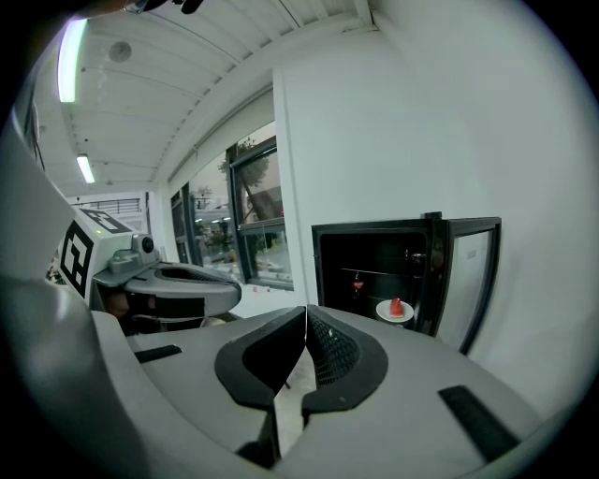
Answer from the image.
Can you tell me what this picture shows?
It's a wide, round-edged view from a gripper in a white room with windows, facing a small black cabinet with its door open and a white plate holding something red inside.
Estimate how far the surface at <250, 243> lies from the surface at <199, 303> in the physical scene.
64.1 inches
What is the direct line distance between the plate at pixel <383, 310> and the surface at <333, 323>?
22.3 inches
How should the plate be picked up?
Grip it gently by the rim and keep it level so the red item on it doesn't slide off.
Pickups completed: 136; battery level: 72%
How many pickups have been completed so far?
136 pickups have been completed.
